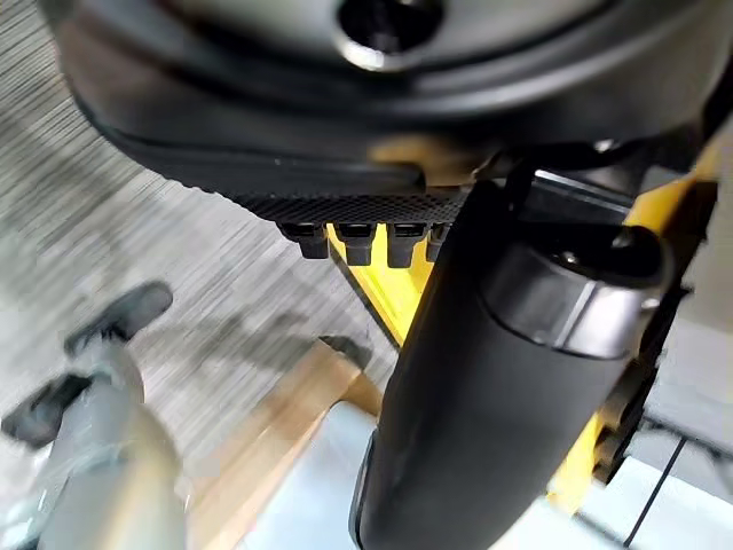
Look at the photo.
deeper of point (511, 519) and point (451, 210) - Point (451, 210).
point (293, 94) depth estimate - 5 centimetres.
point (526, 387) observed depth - 5 centimetres.
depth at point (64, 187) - 49 centimetres.
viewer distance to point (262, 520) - 66 centimetres.
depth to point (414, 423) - 6 centimetres.
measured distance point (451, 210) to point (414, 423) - 6 centimetres.
